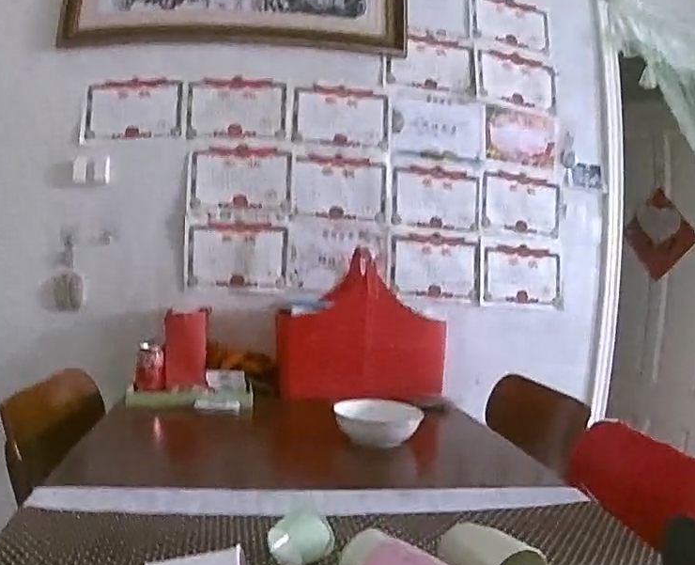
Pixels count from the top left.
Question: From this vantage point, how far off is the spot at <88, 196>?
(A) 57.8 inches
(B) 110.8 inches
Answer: A

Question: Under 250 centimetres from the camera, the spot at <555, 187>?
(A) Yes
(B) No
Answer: A

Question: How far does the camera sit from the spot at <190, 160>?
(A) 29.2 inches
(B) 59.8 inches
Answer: B

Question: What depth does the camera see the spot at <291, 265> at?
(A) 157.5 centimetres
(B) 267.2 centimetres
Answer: A

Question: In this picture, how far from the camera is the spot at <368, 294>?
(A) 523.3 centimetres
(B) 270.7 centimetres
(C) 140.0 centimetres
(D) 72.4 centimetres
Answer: C

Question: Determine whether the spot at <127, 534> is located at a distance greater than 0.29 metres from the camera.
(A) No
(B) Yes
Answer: B

